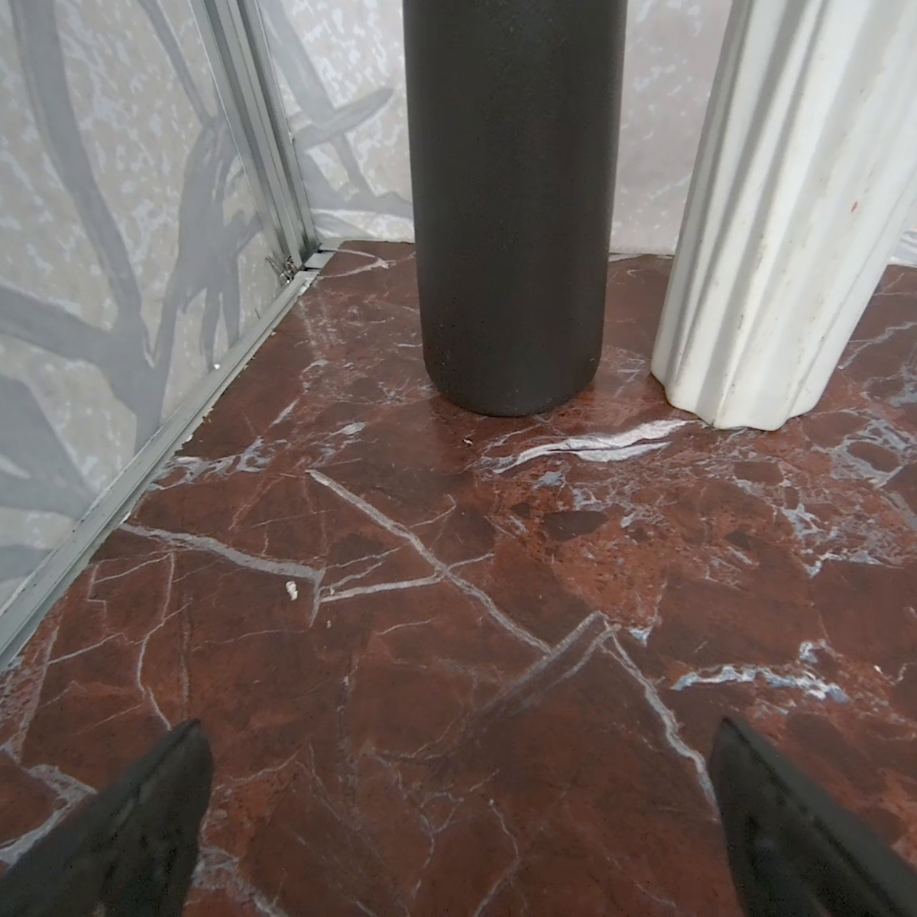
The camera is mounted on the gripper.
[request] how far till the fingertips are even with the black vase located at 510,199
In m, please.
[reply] approximately 0.155 metres
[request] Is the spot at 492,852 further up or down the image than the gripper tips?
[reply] down
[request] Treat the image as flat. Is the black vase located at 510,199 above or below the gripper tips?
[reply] above
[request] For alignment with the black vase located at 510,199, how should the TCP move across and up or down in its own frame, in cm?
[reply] right by 2.2 centimetres / up by 8.2 centimetres
